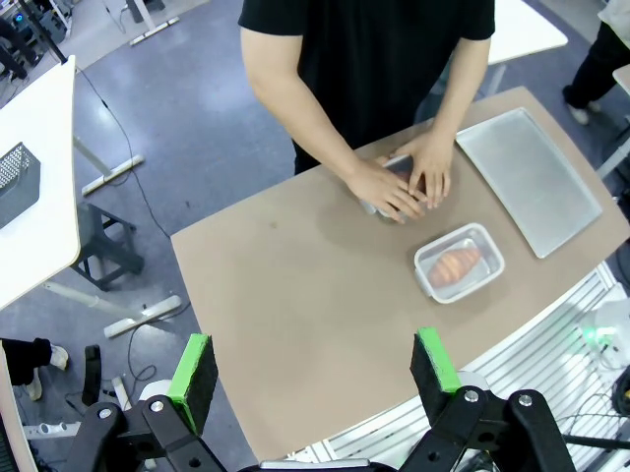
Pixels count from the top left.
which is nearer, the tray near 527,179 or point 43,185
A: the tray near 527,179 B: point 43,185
A
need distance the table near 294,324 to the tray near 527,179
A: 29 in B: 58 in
A
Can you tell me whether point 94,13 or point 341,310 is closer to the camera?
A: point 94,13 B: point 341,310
B
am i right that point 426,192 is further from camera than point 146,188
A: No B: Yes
A
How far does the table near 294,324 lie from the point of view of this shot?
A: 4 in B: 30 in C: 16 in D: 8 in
B
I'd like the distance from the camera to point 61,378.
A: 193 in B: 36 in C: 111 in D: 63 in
D
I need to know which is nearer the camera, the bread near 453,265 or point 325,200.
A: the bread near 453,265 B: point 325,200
A
